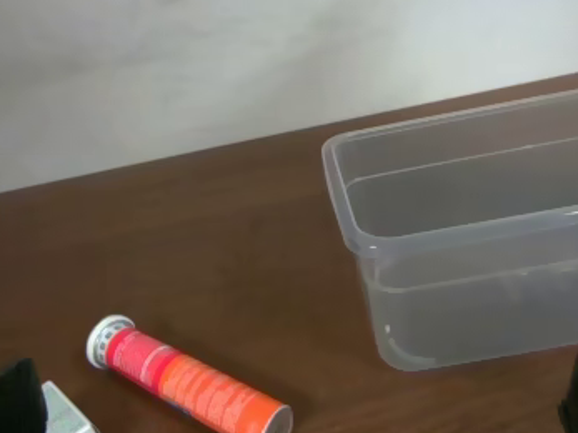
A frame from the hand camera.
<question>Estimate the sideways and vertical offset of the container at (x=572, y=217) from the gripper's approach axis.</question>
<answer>12.0 centimeters right; 4.6 centimeters down</answer>
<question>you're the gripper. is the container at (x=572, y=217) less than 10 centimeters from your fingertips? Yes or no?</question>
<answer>no</answer>
